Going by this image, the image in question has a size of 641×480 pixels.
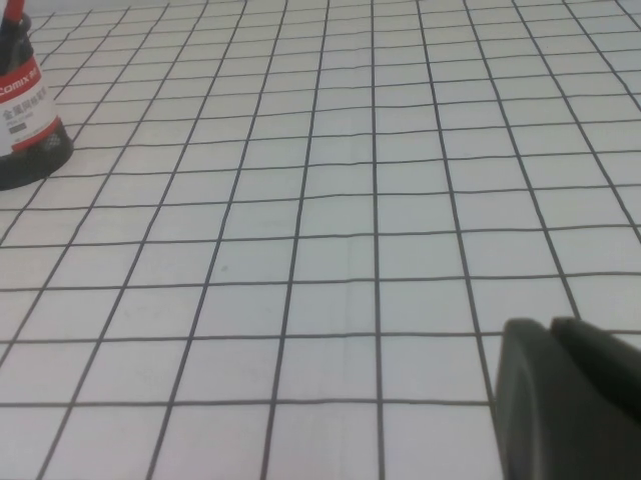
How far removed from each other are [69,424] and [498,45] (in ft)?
1.457

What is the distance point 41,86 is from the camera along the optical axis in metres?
0.404

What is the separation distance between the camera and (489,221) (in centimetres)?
34.6

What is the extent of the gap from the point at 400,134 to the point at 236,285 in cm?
17.5

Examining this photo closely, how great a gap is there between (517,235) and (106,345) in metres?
0.225

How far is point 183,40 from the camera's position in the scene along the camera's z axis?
23.90 inches

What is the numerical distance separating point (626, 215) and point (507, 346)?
26.6 cm

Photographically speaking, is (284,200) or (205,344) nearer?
(205,344)

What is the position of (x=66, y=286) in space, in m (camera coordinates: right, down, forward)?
(-0.138, 0.022, 0.342)

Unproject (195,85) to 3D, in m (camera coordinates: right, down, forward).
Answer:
(-0.100, -0.139, 0.523)

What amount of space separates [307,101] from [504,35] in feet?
0.637

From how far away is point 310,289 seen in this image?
0.319 metres

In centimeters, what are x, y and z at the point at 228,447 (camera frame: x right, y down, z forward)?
(-3.5, 8.4, 25.3)

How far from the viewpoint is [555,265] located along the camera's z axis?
31.4 cm

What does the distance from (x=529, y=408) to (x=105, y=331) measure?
258 mm

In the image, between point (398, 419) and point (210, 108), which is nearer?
point (398, 419)

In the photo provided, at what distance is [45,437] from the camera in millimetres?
267

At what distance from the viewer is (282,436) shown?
25.5 cm

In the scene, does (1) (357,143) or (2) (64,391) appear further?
(1) (357,143)

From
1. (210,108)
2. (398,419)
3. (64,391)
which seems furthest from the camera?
(210,108)

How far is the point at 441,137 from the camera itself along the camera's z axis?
420 mm

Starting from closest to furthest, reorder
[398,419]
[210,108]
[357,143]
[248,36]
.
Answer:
[398,419]
[357,143]
[210,108]
[248,36]

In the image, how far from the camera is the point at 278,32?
1.960ft
